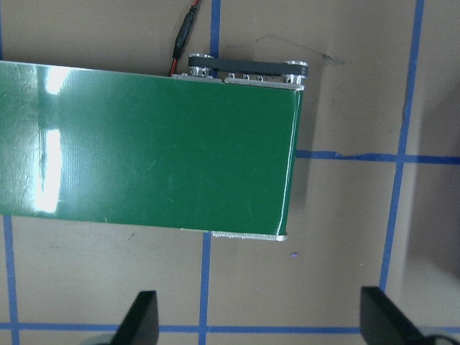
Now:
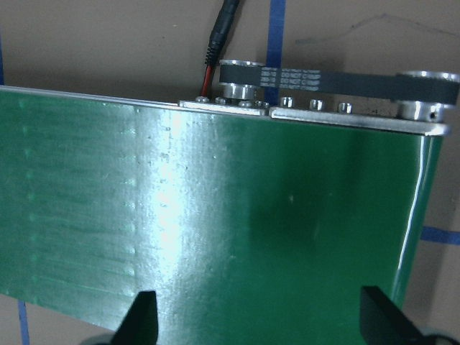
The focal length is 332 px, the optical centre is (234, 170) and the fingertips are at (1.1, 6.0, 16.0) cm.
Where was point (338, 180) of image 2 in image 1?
[258, 113]
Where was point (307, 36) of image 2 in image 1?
[232, 44]
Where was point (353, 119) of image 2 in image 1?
[265, 83]
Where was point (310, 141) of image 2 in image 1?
[245, 94]
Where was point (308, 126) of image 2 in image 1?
[243, 86]
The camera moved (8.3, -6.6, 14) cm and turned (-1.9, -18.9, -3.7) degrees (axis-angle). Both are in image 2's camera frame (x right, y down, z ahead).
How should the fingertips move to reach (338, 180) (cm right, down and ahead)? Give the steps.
Same point in image 1: (258, 113)
Lens distortion: small
Without the rotation = (258, 113) rotated by (1.9, 18.9, 3.7) degrees = (380, 102)
Parallax in y = 102 − 180 = -78 px
Pixels from centre = 102 − 170 = -68 px
Depth = (focal length × move down − pixels from centre × move ahead) / parallax = (332 × (-6.6) − (-68) × 14) / (-78) = (-2191.2 − (-952)) / (-78) = -1239.2 / (-78) = 15.9 cm
Right of the camera = (x − centre x) × depth / focal length = (338 − 234) × 15.9 / 332 = 5.0 cm
Down from the camera = (y − centre y) × depth / focal length = (180 − 170) × 15.9 / 332 = 0.5 cm
Offset = (right, down, depth) − fingertips = (5.0, 0.5, 15.9) − (1.1, 6.0, 16.0) = (3.9, -5.5, -0.1) cm
If I closed now, would that point be between the fingertips? no
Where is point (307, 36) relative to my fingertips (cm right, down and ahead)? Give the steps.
Same point in image 1: (232, 44)
Lens distortion: small
Without the rotation = (232, 44) rotated by (1.9, 18.9, 3.7) degrees = (356, 27)
Parallax in x = 356 − 307 = 49 px
Pixels from centre = 356 − 234 = 122 px
Depth = (focal length × move right − pixels from centre × move ahead) / parallax = (332 × 8.3 − 122 × 14) / 49 = (2755.6 − 1708) / 49 = 1047.6 / 49 = 21.4 cm
Right of the camera = (x − centre x) × depth / focal length = (307 − 234) × 21.4 / 332 = 4.7 cm
Down from the camera = (y − centre y) × depth / focal length = (36 − 170) × 21.4 / 332 = -8.6 cm
Offset = (right, down, depth) − fingertips = (4.7, -8.6, 21.4) − (1.1, 6.0, 16.0) = (3.6, -14.6, 5.4) cm
If I closed now, would that point be between the fingertips? no
